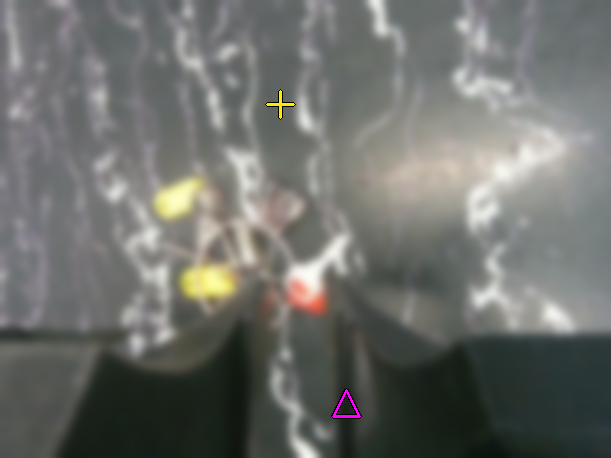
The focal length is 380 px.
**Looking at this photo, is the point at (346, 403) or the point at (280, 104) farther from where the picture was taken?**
The point at (280, 104) is deeper.

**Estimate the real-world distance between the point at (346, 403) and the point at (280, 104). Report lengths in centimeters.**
Close to 20.6 centimetres.

